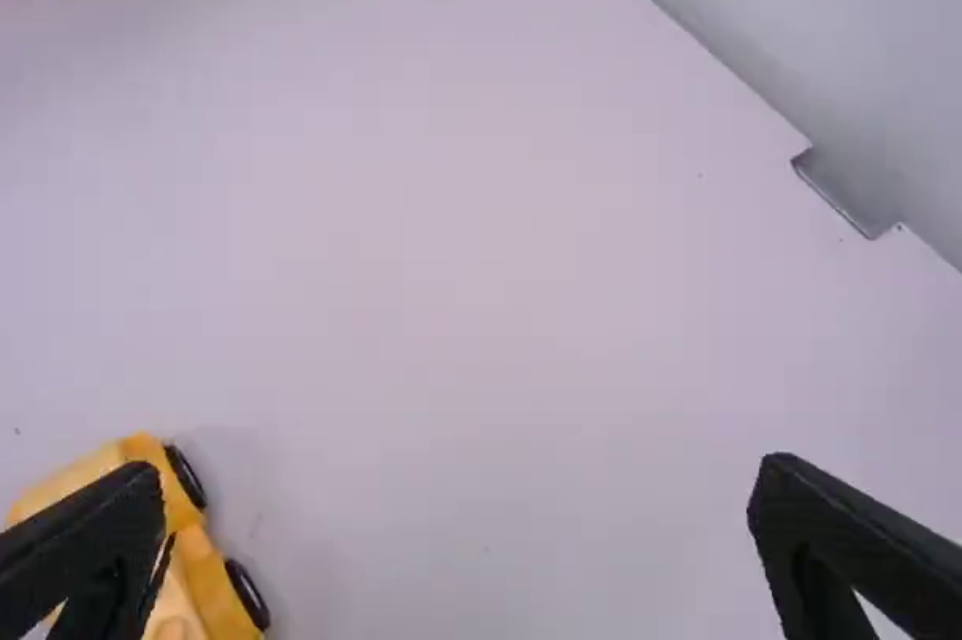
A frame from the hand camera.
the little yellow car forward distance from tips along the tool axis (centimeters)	5.9
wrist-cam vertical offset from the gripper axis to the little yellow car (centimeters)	10.7 down
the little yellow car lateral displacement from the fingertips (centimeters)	7.9 to the left
